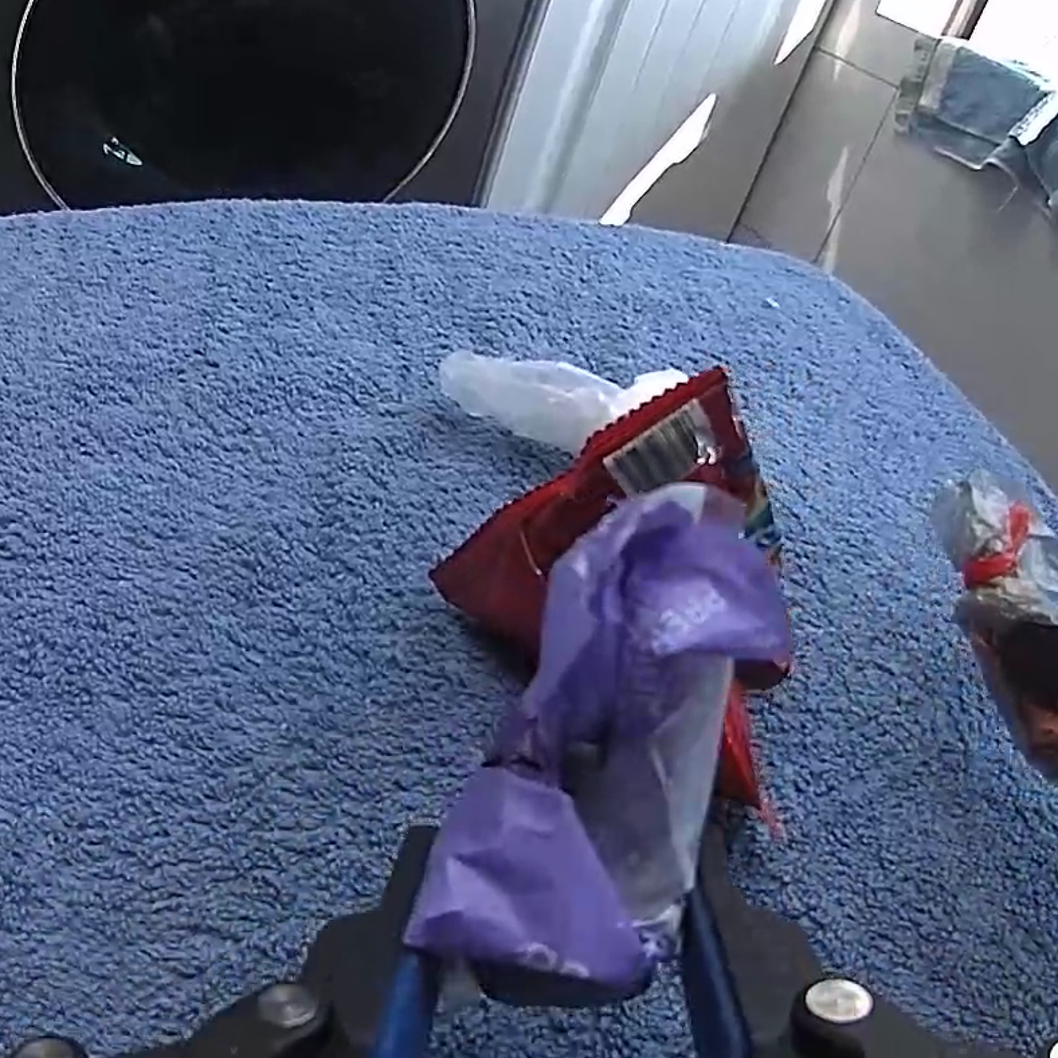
### Moving the red snack wrapper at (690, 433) horizontally to reach the blue towel at (980, 112): right or left?
(A) left
(B) right
(B) right

### Which is it for the blue towel at (980, 112) to reach the purple plastic bag at (548, 876): farther from the camera, or closer to it?
(A) closer
(B) farther
(A) closer

### Is the purple plastic bag at (548, 876) narrower than 40 mm or not?
(A) No
(B) Yes
(B) Yes

### On the image's horizontal axis, does the blue towel at (980, 112) fall left or right of the purple plastic bag at (548, 876)?
(A) left
(B) right
(B) right

### In the picture, does the path from the red snack wrapper to the purple plastic bag at (548, 876) go down or up?
(A) up
(B) down
(B) down

### Against the red snack wrapper as a reference, what is the depth of the purple plastic bag at (548, 876) relative to the camera? Choose farther or closer.
(A) farther
(B) closer
(B) closer

